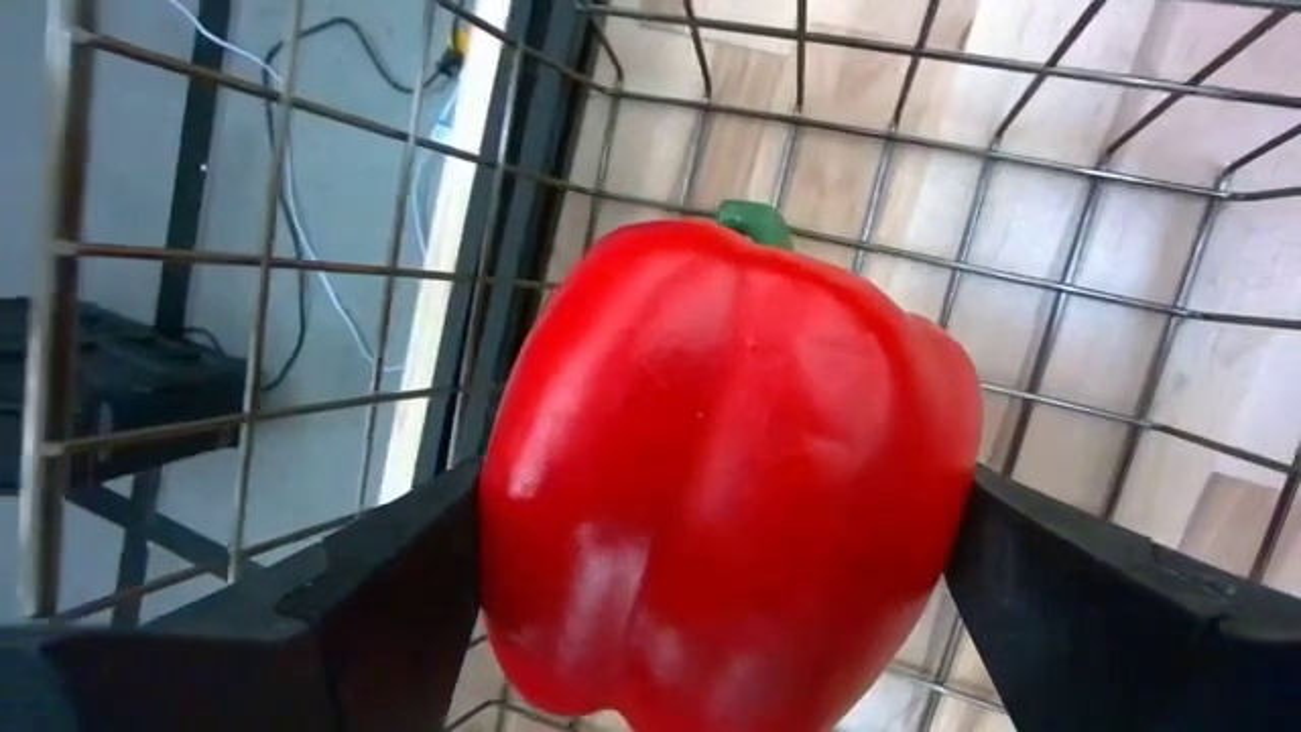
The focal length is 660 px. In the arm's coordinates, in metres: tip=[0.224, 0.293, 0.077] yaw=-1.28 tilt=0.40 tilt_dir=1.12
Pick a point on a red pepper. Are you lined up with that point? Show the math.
Red pepper: at (724, 478)
Spot straight below the gripper: (717, 487)
Gap right in the picture ≈ 0.006 m
Gap up in the picture ≈ 0.007 m
Picture right, in the arm's axes = (cos(yaw), sin(yaw)) = (cos(-1.28), sin(-1.28)) = (0.287, -0.958)
Picture up, in the arm's axes = (-sin(yaw), cos(yaw)) = (0.958, 0.287)
Move = gap right × picture right + gap up × picture up = 0.006 × (0.287, -0.958) + 0.007 × (0.958, 0.287) = (0.008, -0.004) m
New position = tip + move = (0.224, 0.293) + (0.008, -0.004) = (0.232, 0.289) m
Distance to move = √(0.008² + (-0.004)²) = 0.009 m
Lined up (within 0.02 m)? 0.009 < 0.02, so yes
